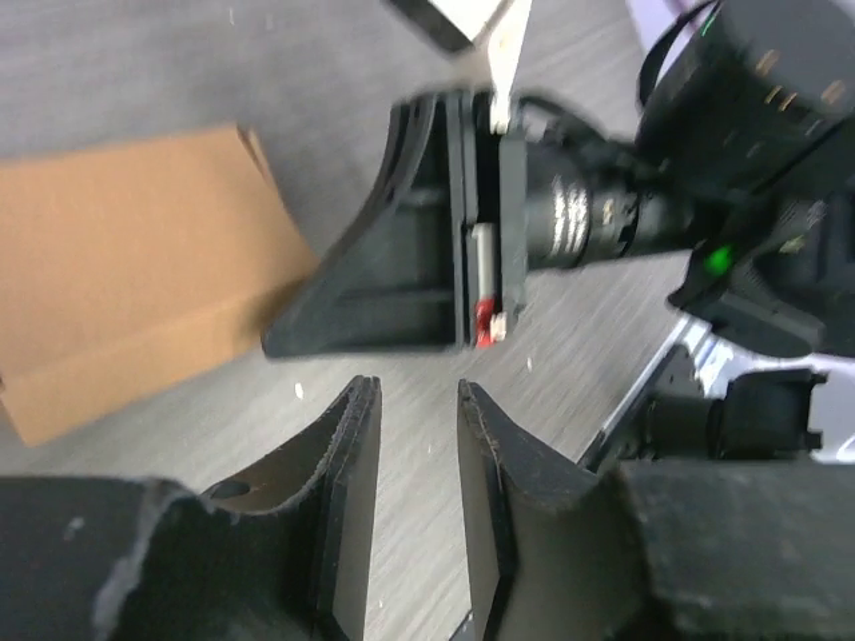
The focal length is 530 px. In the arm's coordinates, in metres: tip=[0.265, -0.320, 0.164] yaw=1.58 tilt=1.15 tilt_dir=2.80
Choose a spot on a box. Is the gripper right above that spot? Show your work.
Box: pixel (152, 254)
Going straight down, the gripper lands at: (242, 394)
Offset right in the picture: about -0.055 m
Offset up in the picture: about 0.053 m
Picture right, in the arm's axes = (cos(yaw), sin(yaw)) = (cos(1.58), sin(1.58)) = (-0.009, 1.000)
Picture up, in the arm's axes = (-sin(yaw), cos(yaw)) = (-1.000, -0.009)
Move = offset right * picture right + offset up * picture up = -0.055 * (-0.009, 1.000) + 0.053 * (-1.000, -0.009) = (-0.053, -0.055) m
New position = tip + move = (0.265, -0.320) + (-0.053, -0.055) = (0.212, -0.375) m
Distance to move = sqrt((-0.053)^2 + (-0.055)^2) = 0.076 m
Lined up (within 0.02 m)? 0.076 >= 0.02, so no
